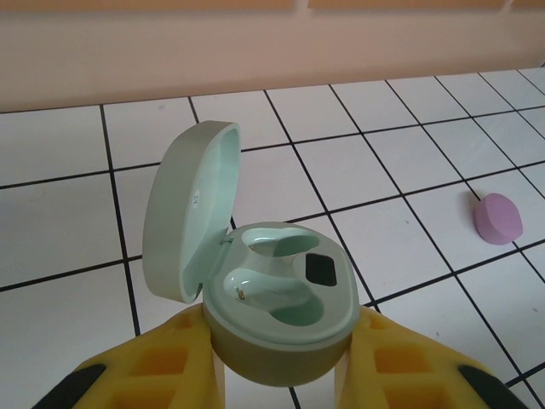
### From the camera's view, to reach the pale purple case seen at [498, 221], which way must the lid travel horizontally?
right

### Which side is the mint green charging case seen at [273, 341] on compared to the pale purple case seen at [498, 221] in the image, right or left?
left

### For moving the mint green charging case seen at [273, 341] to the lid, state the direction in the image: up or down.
up

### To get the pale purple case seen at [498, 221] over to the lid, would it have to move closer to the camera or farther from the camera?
closer

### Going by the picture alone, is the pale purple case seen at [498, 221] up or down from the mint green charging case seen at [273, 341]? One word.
up

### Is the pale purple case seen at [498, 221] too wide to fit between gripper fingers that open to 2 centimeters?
yes

